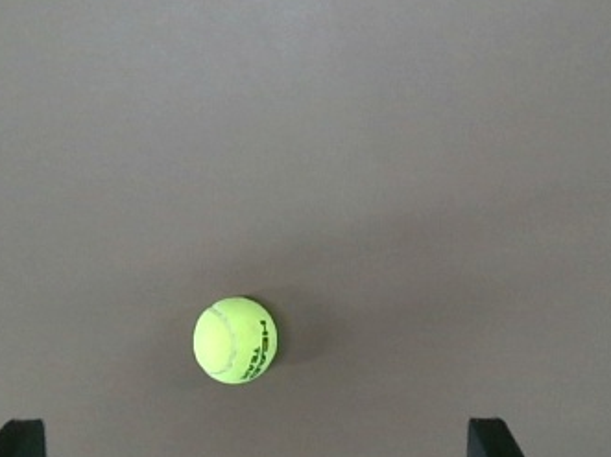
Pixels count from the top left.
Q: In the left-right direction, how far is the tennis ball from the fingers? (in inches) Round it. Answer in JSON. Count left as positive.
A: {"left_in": 2}
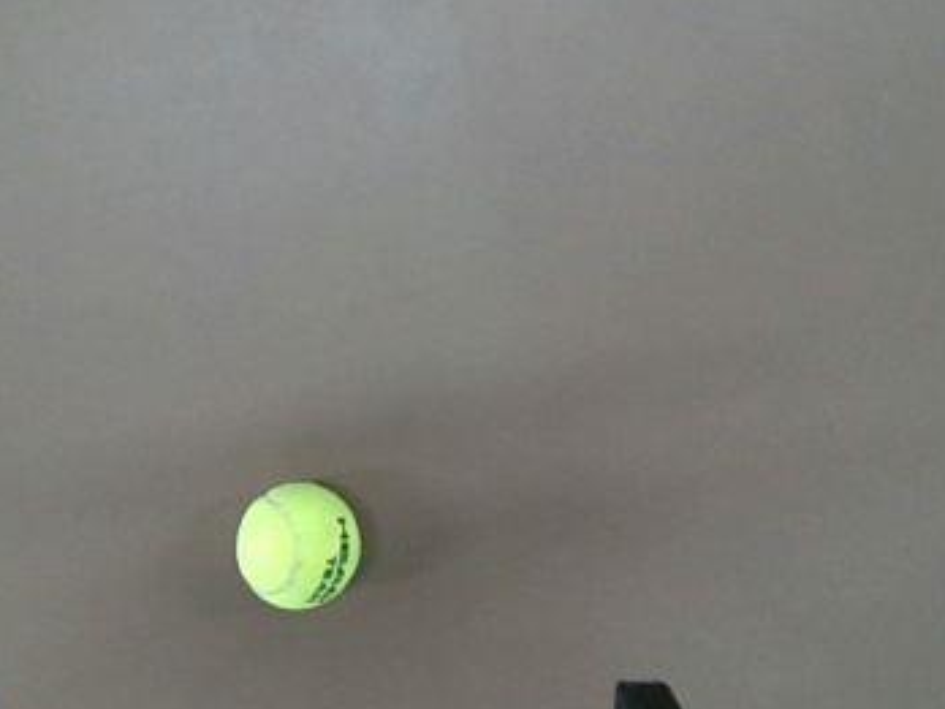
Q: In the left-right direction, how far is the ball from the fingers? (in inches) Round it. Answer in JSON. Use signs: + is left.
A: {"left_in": 1}
